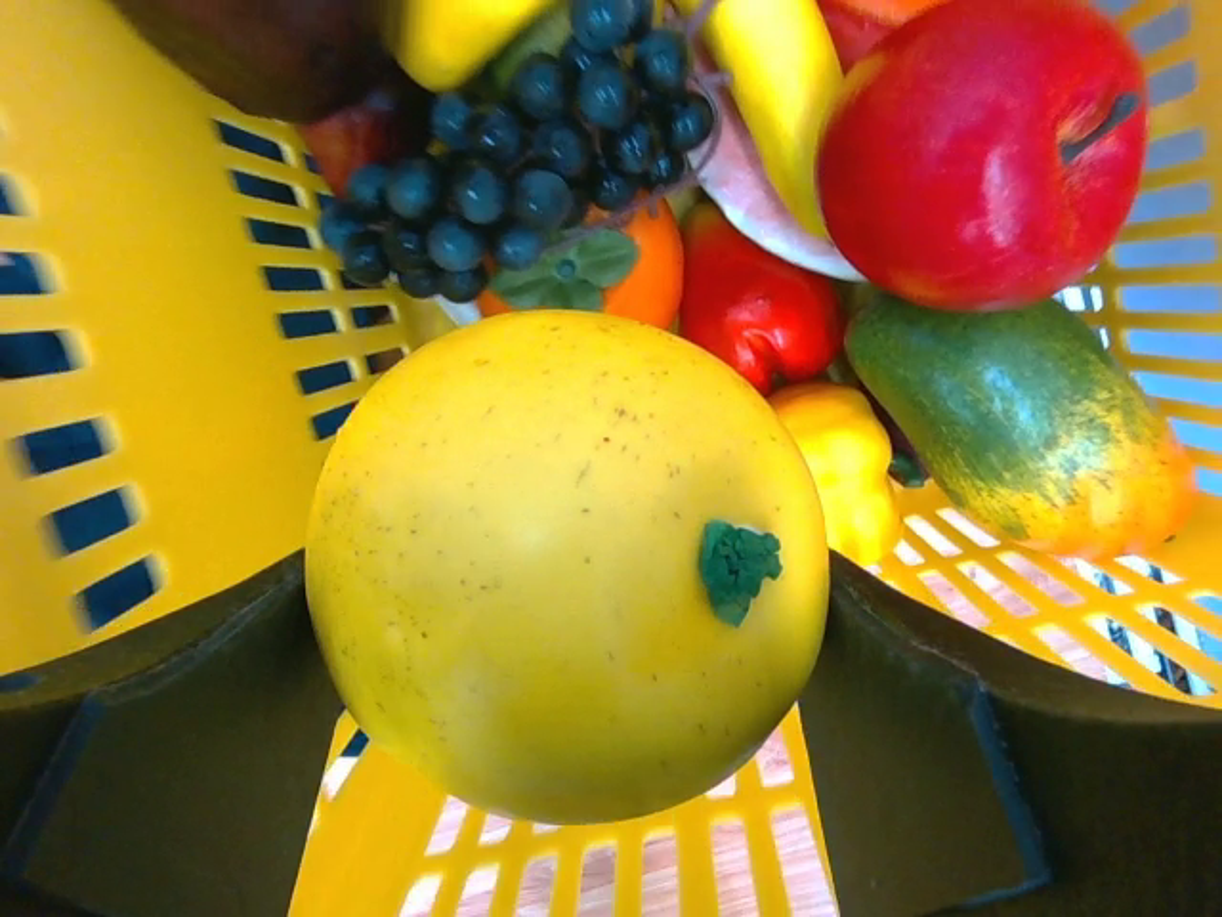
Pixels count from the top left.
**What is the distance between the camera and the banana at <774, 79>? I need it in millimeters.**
Roughly 221 mm from the viewpoint.

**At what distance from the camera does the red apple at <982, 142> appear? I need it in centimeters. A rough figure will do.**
Around 17 cm.

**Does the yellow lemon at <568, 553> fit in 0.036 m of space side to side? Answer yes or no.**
no

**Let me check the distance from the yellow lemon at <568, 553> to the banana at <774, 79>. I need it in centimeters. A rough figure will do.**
About 19 cm.

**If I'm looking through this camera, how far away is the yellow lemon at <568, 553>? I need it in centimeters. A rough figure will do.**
About 9 cm.

